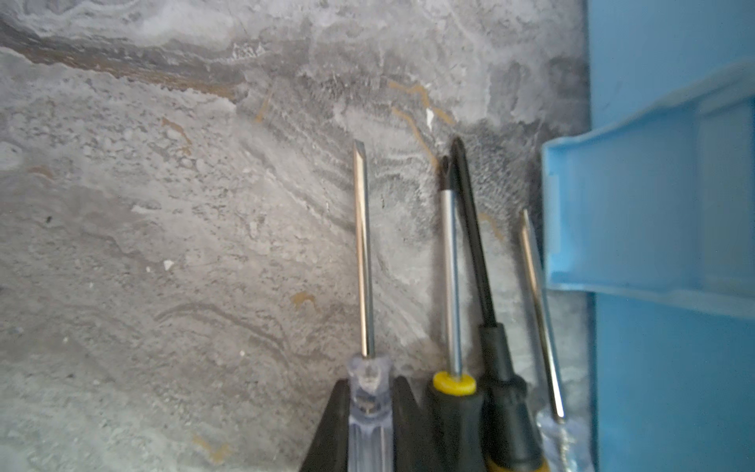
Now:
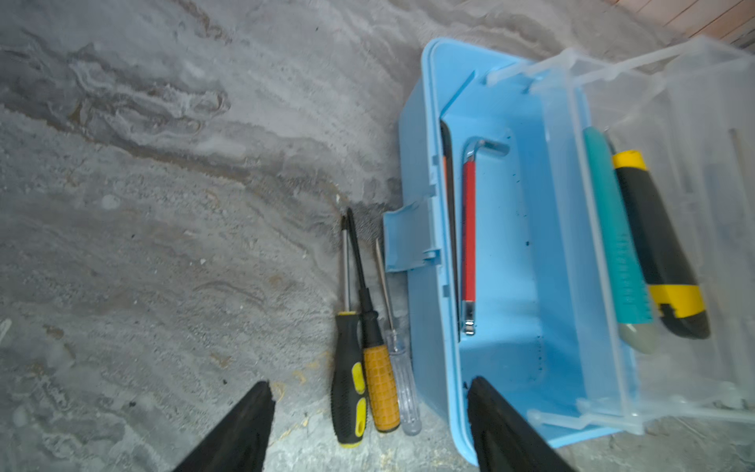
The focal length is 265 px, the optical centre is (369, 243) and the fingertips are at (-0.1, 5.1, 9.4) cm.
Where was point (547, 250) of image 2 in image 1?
out of view
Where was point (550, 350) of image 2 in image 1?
out of view
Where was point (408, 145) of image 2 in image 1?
out of view
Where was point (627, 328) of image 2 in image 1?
out of view
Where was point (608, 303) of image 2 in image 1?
out of view
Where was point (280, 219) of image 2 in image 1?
[309, 172]
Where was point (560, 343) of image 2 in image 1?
out of view
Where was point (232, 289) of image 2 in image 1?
[224, 319]
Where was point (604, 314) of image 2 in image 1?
out of view
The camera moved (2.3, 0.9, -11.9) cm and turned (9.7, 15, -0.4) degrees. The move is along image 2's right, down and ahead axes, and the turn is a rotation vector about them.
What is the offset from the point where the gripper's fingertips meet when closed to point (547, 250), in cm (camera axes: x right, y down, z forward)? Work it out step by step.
Same point in image 1: out of view, so can't triangulate
Estimated depth ≈ 25.7 cm
Right of the camera ≈ 17.4 cm
Down from the camera ≈ 0.6 cm
From the fingertips = (right, down, depth) - fingertips = (17.4, 0.6, 25.7) - (-0.1, 5.1, 9.4) = (17.5, -4.5, 16.3) cm
Between the fingers? no
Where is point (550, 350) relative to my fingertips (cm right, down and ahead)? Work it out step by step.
Same point in image 1: out of view, so can't triangulate
Estimated depth ≈ 25.1 cm
Right of the camera ≈ 17.2 cm
Down from the camera ≈ 9.5 cm
From the fingertips = (right, down, depth) - fingertips = (17.2, 9.5, 25.1) - (-0.1, 5.1, 9.4) = (17.3, 4.4, 15.7) cm
Between the fingers? no
